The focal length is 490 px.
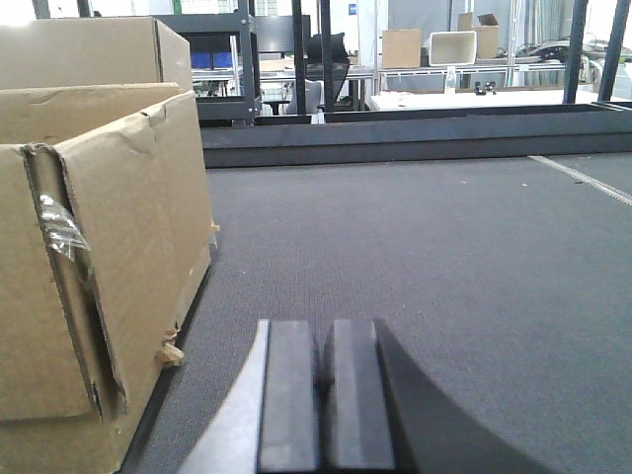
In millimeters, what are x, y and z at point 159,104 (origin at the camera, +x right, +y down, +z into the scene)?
(-126, -94, 397)

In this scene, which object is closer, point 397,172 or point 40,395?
point 40,395

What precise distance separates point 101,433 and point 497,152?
3.018 feet

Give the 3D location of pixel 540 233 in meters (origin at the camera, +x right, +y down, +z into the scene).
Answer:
(0.280, 0.016, 0.611)

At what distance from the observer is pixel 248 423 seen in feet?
0.252

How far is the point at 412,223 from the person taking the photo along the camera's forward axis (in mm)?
657

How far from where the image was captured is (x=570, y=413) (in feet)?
1.038

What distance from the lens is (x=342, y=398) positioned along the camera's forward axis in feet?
0.269

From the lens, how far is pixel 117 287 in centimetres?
27.3

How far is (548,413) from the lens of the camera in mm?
317

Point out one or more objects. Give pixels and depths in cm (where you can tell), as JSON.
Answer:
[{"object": "carton", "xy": [99, 247], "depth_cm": 25.4}, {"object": "white bin", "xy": [452, 46]}]

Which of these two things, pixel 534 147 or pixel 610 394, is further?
pixel 534 147

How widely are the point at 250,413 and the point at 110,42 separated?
0.896 m

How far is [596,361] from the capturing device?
36.6 cm

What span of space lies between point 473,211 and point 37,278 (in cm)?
58.7

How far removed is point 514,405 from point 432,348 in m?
0.078

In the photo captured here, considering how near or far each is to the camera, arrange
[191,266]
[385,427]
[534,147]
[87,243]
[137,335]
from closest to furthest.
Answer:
[385,427] → [87,243] → [137,335] → [191,266] → [534,147]

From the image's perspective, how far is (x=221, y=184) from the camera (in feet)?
2.878
